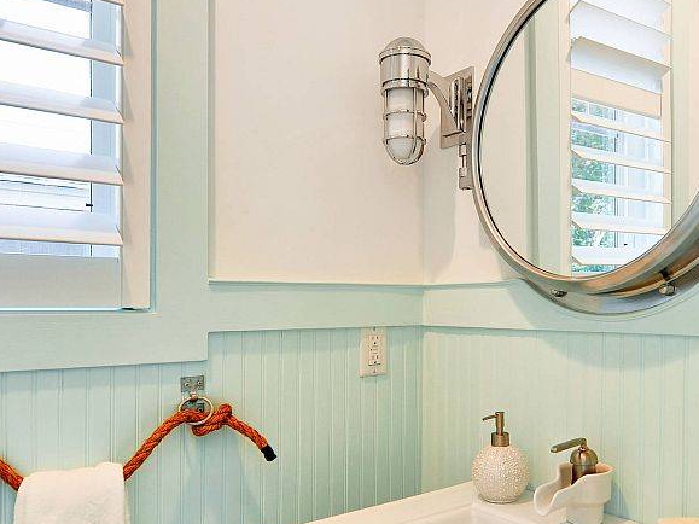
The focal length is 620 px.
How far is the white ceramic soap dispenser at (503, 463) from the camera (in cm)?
110.6
